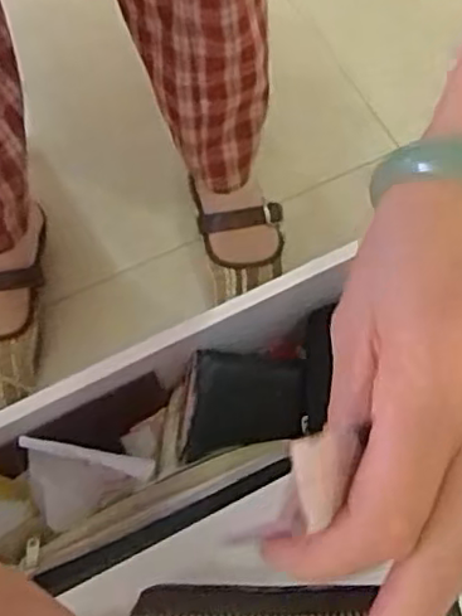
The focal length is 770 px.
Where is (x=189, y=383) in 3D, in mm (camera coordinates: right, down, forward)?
(-30, 56, 576)

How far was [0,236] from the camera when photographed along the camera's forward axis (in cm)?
79.6

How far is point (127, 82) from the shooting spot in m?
1.217

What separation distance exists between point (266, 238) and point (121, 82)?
1.578 ft

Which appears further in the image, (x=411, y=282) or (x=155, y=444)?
(x=155, y=444)

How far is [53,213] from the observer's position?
0.937 meters

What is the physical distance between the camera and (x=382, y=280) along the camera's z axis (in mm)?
209

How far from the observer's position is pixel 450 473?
7.17 inches

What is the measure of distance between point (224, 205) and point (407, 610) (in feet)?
2.392

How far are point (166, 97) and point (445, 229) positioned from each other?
57.1 centimetres

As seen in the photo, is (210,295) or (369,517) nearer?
(369,517)

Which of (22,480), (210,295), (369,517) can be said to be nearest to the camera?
(369,517)

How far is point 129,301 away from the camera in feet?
2.904

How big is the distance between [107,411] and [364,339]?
1.311 feet

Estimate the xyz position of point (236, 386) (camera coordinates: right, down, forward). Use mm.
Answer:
(4, 58, 573)

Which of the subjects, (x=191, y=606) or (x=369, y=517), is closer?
(x=369, y=517)

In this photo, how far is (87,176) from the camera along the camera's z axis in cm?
97.0

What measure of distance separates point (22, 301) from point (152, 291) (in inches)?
5.57

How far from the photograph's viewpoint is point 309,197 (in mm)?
899

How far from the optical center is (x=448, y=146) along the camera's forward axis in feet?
0.739

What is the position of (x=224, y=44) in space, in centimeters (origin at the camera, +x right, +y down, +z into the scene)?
(-0.5, -22.3, 65.9)

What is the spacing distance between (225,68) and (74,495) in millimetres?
382

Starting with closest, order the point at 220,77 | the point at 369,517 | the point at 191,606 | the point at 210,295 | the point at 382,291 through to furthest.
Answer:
1. the point at 369,517
2. the point at 382,291
3. the point at 191,606
4. the point at 220,77
5. the point at 210,295
